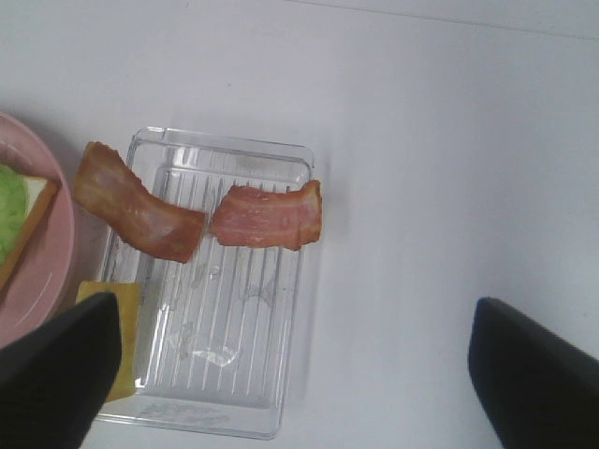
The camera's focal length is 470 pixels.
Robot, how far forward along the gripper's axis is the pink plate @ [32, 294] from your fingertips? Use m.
About 0.208m, forward only.

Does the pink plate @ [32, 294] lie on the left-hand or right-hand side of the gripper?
Left, as far as I can tell.

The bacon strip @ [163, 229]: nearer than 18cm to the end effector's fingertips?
no

